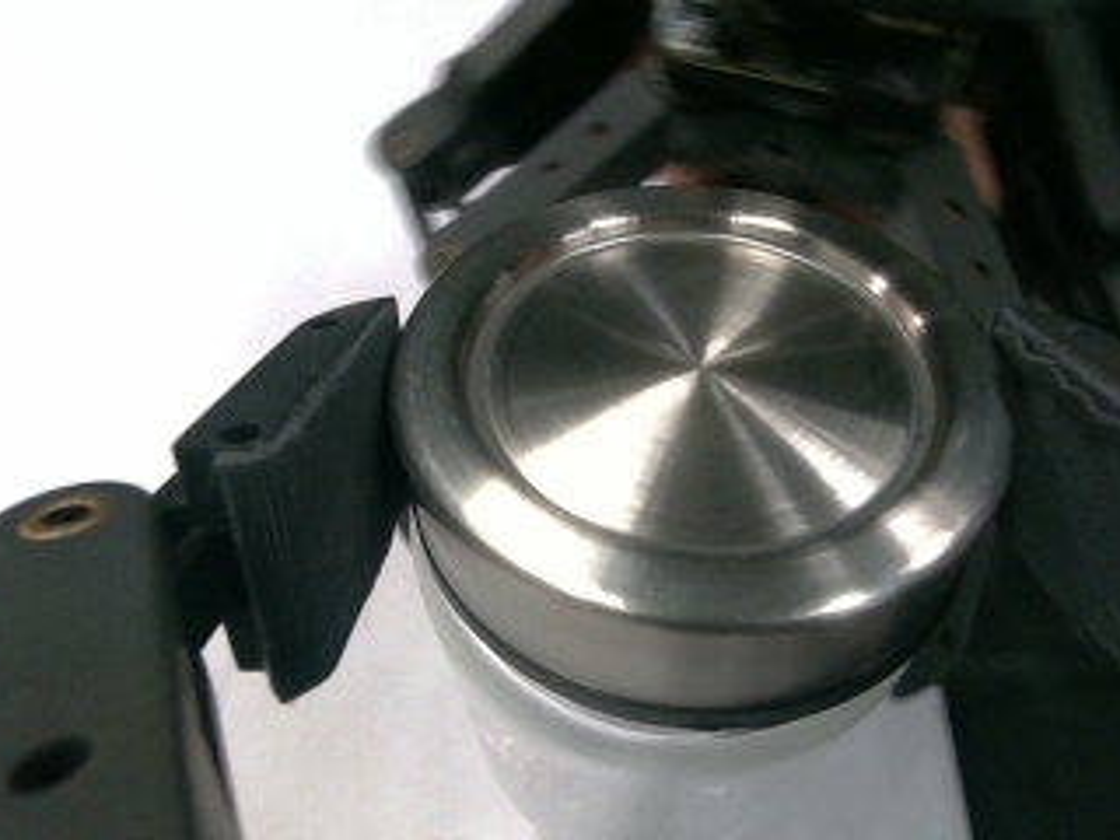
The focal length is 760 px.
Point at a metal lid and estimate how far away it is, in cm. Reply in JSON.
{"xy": [701, 435], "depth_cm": 8.4}
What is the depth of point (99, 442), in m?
0.25
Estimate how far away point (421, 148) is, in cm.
13.3
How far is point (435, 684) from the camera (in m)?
0.21
